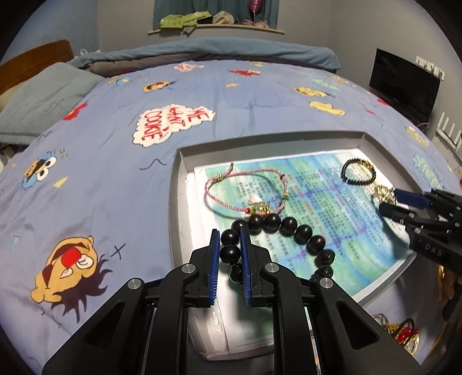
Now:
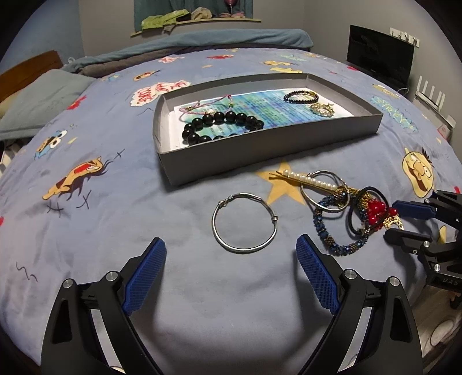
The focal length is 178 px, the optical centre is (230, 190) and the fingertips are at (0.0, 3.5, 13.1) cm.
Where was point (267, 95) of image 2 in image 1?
[320, 163]
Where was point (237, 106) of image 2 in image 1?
[287, 188]
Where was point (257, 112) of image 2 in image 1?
[315, 207]
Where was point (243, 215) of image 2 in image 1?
out of view
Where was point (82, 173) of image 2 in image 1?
[73, 275]
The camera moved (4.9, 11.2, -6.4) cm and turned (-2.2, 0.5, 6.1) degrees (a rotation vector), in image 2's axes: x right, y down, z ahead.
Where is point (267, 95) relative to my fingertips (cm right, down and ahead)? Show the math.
Match in image 1: (320, 163)
Lens distortion: too large to triangulate
Depth by eye ≈ 27.9 cm
Right of the camera ≈ 6.5 cm
Down from the camera ≈ -17.0 cm
Offset = (right, down, depth) - fingertips = (6.5, -17.0, 27.9) - (0.0, 3.5, 13.1) = (6.5, -20.5, 14.8) cm
If I closed now, would that point be between the fingertips? no
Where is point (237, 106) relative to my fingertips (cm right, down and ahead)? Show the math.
Match in image 1: (287, 188)
Lens distortion: too large to triangulate
Depth by eye ≈ 25.0 cm
Right of the camera ≈ 1.0 cm
Down from the camera ≈ -12.8 cm
Offset = (right, down, depth) - fingertips = (1.0, -12.8, 25.0) - (0.0, 3.5, 13.1) = (1.0, -16.3, 11.9) cm
If I closed now, would that point be between the fingertips? no
